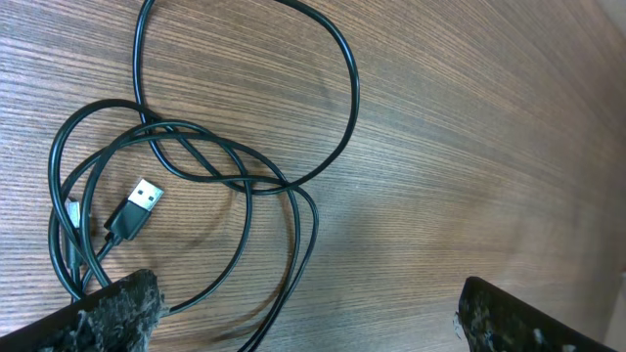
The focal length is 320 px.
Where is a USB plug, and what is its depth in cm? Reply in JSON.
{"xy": [127, 220], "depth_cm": 15.6}
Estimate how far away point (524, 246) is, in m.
0.416
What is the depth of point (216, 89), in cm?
17.5
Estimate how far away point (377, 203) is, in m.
0.255
